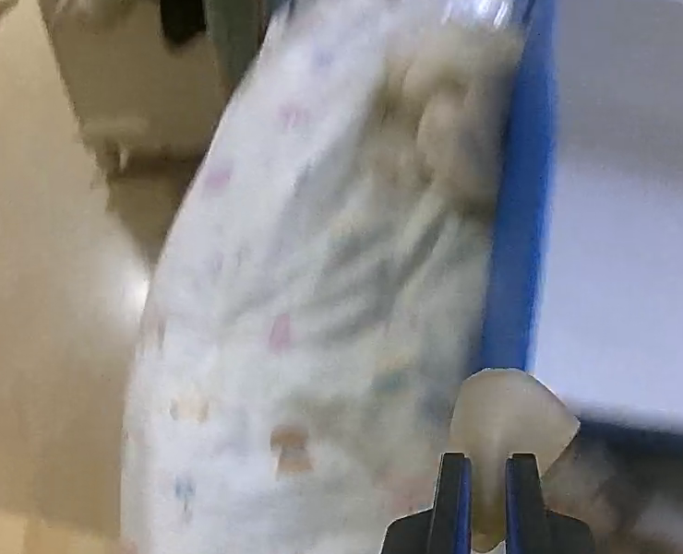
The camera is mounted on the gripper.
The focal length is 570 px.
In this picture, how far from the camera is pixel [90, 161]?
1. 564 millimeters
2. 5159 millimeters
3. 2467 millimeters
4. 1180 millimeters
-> 4
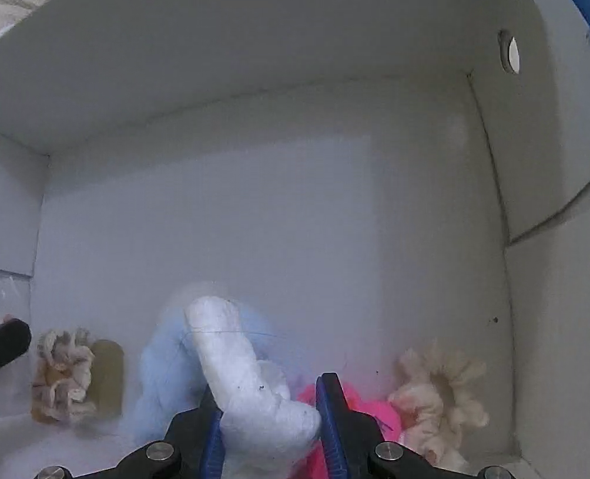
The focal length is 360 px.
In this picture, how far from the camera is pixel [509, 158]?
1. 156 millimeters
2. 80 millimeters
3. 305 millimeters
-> 1
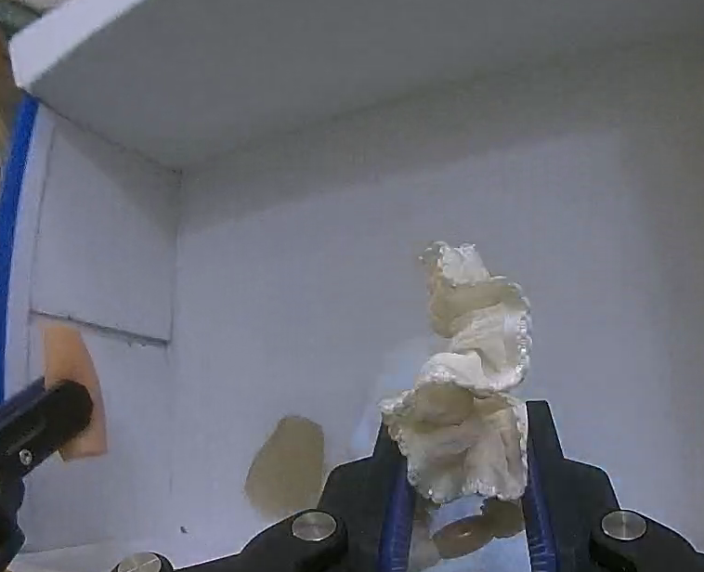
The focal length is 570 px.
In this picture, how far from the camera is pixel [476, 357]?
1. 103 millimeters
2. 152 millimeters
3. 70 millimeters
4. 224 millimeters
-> 1
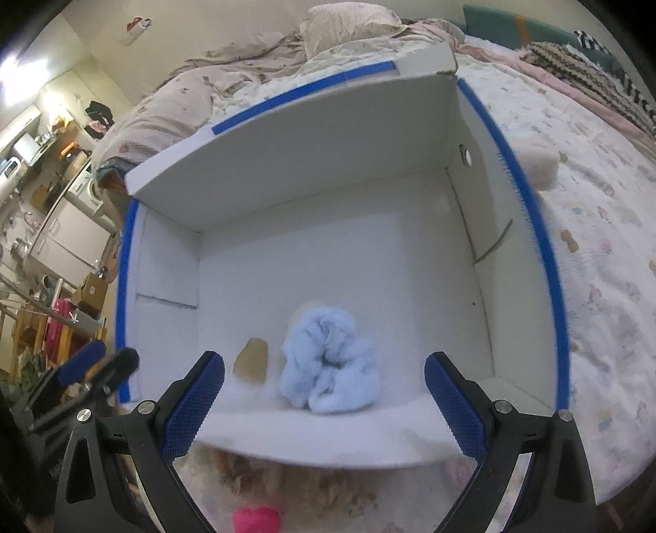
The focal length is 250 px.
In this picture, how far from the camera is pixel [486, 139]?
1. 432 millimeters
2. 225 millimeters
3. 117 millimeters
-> 3
